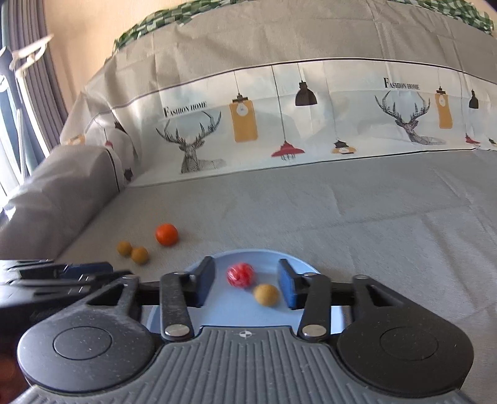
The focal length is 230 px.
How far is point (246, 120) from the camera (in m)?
0.569
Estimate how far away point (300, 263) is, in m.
0.247
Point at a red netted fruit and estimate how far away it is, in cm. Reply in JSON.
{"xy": [239, 274], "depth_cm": 25.6}
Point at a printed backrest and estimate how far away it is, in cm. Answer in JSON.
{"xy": [279, 124], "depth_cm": 55.9}
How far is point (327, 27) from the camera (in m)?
0.441
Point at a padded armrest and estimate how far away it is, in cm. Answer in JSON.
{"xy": [46, 199], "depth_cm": 32.2}
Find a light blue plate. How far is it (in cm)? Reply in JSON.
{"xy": [248, 254], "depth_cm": 27.9}
